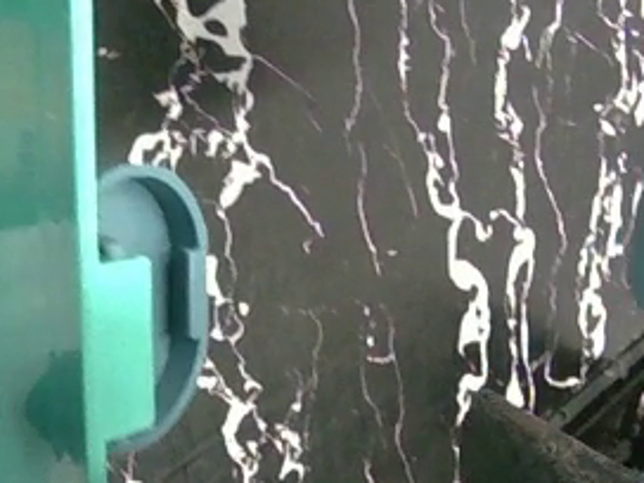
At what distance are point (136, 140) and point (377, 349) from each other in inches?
5.85

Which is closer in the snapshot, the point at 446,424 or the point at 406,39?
the point at 406,39

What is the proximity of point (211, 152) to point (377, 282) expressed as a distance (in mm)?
103

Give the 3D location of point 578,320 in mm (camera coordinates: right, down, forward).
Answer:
(133, 42, 499)

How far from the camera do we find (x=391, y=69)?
0.356 metres

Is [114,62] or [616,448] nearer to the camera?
[114,62]

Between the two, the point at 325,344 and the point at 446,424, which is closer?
the point at 325,344

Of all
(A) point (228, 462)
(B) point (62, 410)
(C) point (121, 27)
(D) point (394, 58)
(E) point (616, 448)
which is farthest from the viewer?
(E) point (616, 448)

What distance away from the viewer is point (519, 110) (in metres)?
0.424

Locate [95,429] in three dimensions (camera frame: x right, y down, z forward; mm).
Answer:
(-33, 27, 132)

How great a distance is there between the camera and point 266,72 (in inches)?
12.23

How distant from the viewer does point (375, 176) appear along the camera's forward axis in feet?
1.180

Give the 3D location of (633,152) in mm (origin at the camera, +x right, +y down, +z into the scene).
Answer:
(163, -46, 510)

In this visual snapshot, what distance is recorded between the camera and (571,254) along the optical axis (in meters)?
0.482

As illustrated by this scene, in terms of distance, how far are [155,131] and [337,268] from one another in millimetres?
101

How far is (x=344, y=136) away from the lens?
0.343m

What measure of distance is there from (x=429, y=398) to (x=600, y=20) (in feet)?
0.652

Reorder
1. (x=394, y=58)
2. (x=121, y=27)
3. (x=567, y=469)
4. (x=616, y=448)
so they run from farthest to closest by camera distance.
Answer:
1. (x=616, y=448)
2. (x=394, y=58)
3. (x=121, y=27)
4. (x=567, y=469)

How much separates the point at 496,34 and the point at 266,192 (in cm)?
14.1

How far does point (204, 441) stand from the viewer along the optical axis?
0.318 meters

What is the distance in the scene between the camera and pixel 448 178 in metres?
0.395

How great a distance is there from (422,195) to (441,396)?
9.6cm

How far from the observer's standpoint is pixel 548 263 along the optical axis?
466 millimetres
